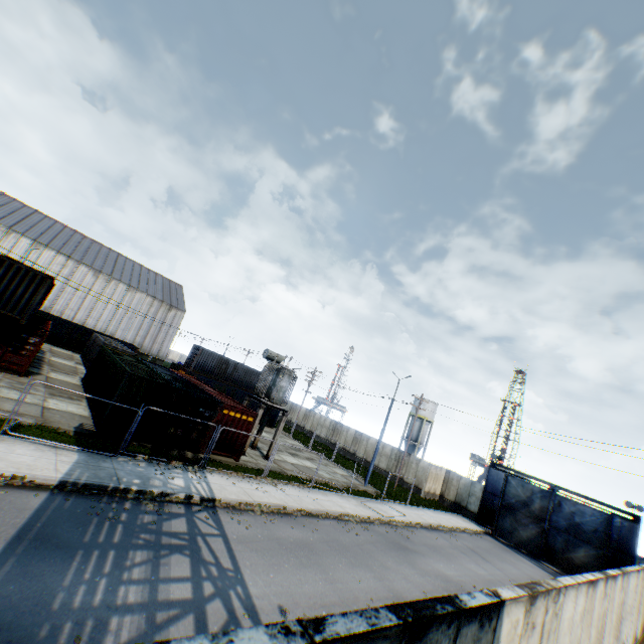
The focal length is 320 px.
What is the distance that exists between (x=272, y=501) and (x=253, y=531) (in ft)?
10.9

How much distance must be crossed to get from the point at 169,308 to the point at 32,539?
55.2 metres

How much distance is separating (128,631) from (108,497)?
533 centimetres

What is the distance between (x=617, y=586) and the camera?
36.5 ft

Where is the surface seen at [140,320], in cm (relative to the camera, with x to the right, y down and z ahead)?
(-3060, -25, 5425)

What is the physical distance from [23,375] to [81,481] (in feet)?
44.1

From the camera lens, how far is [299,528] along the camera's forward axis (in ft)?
45.4

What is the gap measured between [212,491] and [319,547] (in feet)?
16.1

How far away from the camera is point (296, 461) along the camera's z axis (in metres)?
26.5

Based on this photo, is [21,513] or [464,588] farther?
[464,588]

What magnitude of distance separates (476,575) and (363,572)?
29.6ft

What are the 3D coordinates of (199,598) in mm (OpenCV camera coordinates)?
(-2877, 6501, 7578)

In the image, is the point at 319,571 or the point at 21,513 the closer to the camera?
the point at 21,513

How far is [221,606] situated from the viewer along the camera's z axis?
25.0 feet

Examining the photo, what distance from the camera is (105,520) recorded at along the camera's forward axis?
905cm

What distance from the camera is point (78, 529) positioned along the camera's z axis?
8250mm

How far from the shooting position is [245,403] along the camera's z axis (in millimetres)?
23828

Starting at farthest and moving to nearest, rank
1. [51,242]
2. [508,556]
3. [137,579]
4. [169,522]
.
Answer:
[51,242] → [508,556] → [169,522] → [137,579]

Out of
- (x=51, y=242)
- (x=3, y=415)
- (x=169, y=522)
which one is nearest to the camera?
(x=169, y=522)

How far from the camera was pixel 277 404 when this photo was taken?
23.1 metres

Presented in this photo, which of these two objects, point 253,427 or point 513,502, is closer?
point 253,427

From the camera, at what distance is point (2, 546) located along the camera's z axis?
6.79m

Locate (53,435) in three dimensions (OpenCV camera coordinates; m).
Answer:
(-10.54, 4.45, 12.66)
